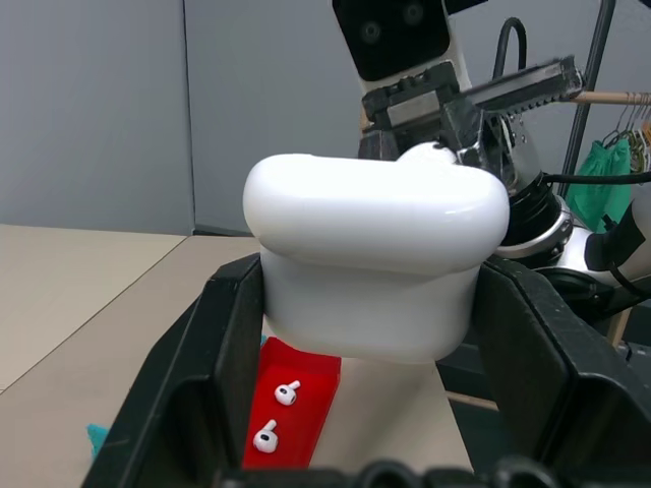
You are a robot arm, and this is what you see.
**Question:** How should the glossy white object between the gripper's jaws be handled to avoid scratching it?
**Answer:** Grip it gently with soft pads

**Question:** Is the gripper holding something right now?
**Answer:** Yes, a glossy white object

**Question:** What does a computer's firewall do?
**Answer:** Filters network traffic

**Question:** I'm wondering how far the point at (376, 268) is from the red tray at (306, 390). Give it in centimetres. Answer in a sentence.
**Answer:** The 3D distance between the red tray at (306, 390) and the point at (376, 268) comes to 27.6 centimetres.

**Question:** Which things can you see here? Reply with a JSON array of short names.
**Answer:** ["glossy white object", "black gripper jaws", "red tray", "white earbuds", "robot arm", "clothes hangers", "green fabric", "table"]

